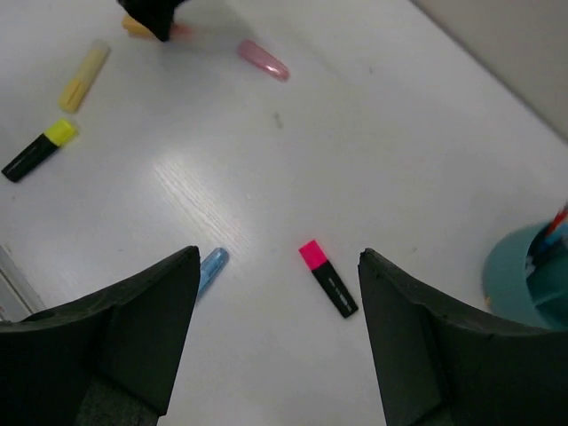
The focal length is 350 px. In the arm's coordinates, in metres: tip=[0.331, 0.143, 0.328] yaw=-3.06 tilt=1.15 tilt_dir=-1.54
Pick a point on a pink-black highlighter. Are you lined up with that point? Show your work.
Pink-black highlighter: at (327, 279)
Where the gripper would land if lowered straight down: (261, 292)
Error right in the picture ~ 0.082 m
Error up in the picture ~ 0.015 m
Picture right, in the arm's axes = (cos(yaw), sin(yaw)) = (cos(-3.06), sin(-3.06)) = (-0.997, -0.082)
Picture up, in the arm's axes = (-sin(yaw), cos(yaw)) = (0.082, -0.997)
Move = error right * picture right + error up * picture up = 0.082 * (-0.997, -0.082) + 0.015 * (0.082, -0.997) = (-0.081, -0.022) m
Target = tip + move = (0.331, 0.143) + (-0.081, -0.022) = (0.250, 0.121) m
Length of the move = sqrt((-0.081)**2 + (-0.022)**2) = 0.084 m
Lined up (within 0.02 m)? 0.084 >= 0.02, so no
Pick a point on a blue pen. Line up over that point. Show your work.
Blue pen: at (210, 266)
Where the gripper would land if lowered straight down: (261, 292)
Error right in the picture ~ -0.065 m
Error up in the picture ~ 0.030 m
Picture right, in the arm's axes = (cos(yaw), sin(yaw)) = (cos(-3.06), sin(-3.06)) = (-0.997, -0.082)
Picture up, in the arm's axes = (-sin(yaw), cos(yaw)) = (0.082, -0.997)
Move = error right * picture right + error up * picture up = -0.065 * (-0.997, -0.082) + 0.030 * (0.082, -0.997) = (0.067, -0.025) m
Target = tip + move = (0.331, 0.143) + (0.067, -0.025) = (0.398, 0.118) m
Length of the move = sqrt(0.067**2 + (-0.025)**2) = 0.072 m
Lined up before moving (within 0.02 m)? 0.072 >= 0.02, so no
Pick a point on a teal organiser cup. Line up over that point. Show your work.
Teal organiser cup: at (519, 275)
Where the gripper would land if lowered straight down: (261, 292)
Error right in the picture ~ 0.279 m
Error up in the picture ~ 0.014 m
Picture right, in the arm's axes = (cos(yaw), sin(yaw)) = (cos(-3.06), sin(-3.06)) = (-0.997, -0.082)
Picture up, in the arm's axes = (-sin(yaw), cos(yaw)) = (0.082, -0.997)
Move = error right * picture right + error up * picture up = 0.279 * (-0.997, -0.082) + 0.014 * (0.082, -0.997) = (-0.277, -0.037) m
Target = tip + move = (0.331, 0.143) + (-0.277, -0.037) = (0.054, 0.106) m
Length of the move = sqrt((-0.277)**2 + (-0.037)**2) = 0.279 m
Lined up before moving (within 0.02 m)? 0.279 >= 0.02, so no
